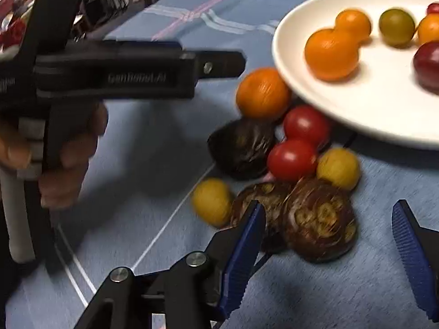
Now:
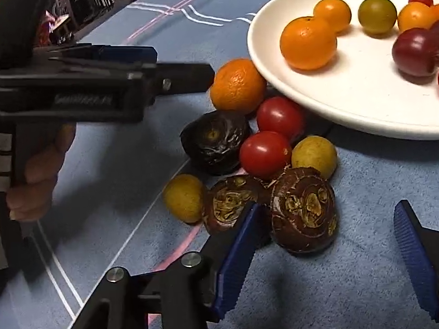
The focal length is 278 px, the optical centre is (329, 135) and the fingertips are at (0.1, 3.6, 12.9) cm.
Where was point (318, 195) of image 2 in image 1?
[331, 204]
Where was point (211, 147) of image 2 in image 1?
[239, 153]
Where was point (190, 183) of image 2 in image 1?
[218, 187]
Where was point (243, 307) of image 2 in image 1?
[251, 307]
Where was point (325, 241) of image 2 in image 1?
[342, 247]
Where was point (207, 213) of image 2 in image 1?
[236, 217]
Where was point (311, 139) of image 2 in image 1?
[334, 148]
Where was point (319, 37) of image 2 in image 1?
[342, 49]
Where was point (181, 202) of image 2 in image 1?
[208, 205]
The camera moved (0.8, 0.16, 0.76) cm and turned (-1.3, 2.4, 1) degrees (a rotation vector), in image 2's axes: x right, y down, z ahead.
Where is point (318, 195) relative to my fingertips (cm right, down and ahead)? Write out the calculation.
In image 1: (331, 204)
Lens distortion: small
Corrected for the turn = (331, 204) rotated by (1.3, -2.4, -1) degrees = (321, 197)
Disparity in x = 321 − 318 = 3 px, too small to triangulate
Depth ≈ 12.9 cm
Right of the camera = (x − centre x) × depth ÷ focal length = (318 − 329) × 12.9 ÷ 278 = -0.5 cm
Down from the camera = (y − centre y) × depth ÷ focal length = (195 − 135) × 12.9 ÷ 278 = 2.8 cm
Offset = (right, down, depth) − fingertips = (-0.5, 2.8, 12.9) − (0.1, 3.6, 12.9) = (-0.6, -0.8, 0.0) cm
Is that point where the fingertips would close? yes
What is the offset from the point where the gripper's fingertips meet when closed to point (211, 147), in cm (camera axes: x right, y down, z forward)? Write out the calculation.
In image 1: (239, 153)
Lens distortion: too large to triangulate
Depth ≈ 15.7 cm
Right of the camera ≈ -7.1 cm
Down from the camera ≈ 0.7 cm
Offset = (right, down, depth) − fingertips = (-7.1, 0.7, 15.7) − (0.1, 3.6, 12.9) = (-7.2, -2.9, 2.8) cm
Is that point where the fingertips would close? no
